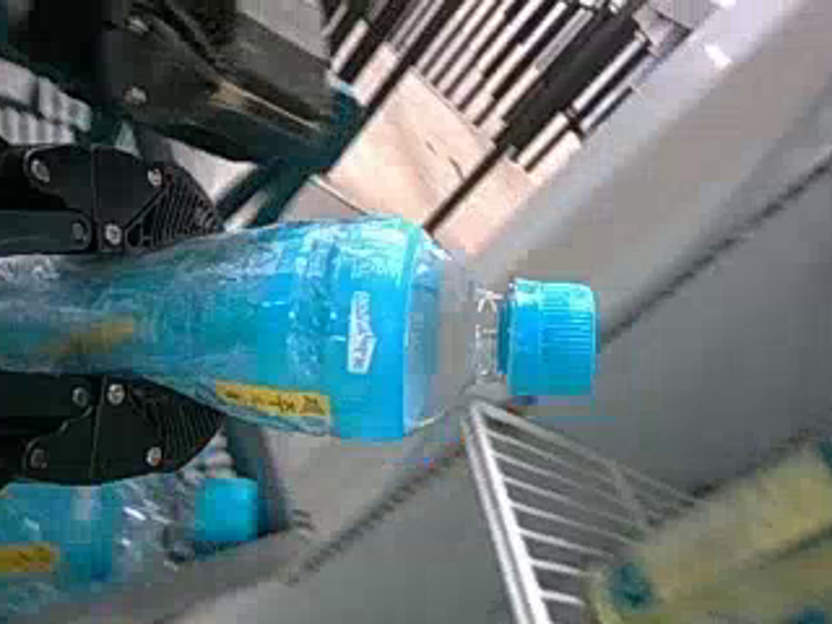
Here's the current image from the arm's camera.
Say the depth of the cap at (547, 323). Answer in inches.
roughly 5.5in
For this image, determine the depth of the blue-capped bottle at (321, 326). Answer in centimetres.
roughly 12.8cm
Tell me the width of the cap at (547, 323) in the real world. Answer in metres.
roughly 0.022m
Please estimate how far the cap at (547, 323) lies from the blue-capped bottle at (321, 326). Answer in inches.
roughly 2.2in
